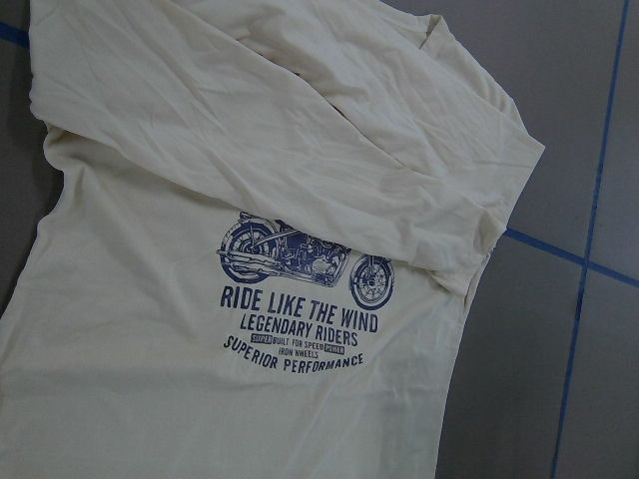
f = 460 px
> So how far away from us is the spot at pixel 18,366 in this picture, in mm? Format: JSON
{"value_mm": 295}
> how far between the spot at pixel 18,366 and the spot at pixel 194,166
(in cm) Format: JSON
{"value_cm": 17.5}
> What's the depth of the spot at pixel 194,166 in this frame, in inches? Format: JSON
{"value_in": 13.5}
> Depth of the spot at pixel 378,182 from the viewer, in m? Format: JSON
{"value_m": 0.433}
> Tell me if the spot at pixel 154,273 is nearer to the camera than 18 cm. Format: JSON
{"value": false}
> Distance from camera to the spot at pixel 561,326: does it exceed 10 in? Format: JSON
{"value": true}
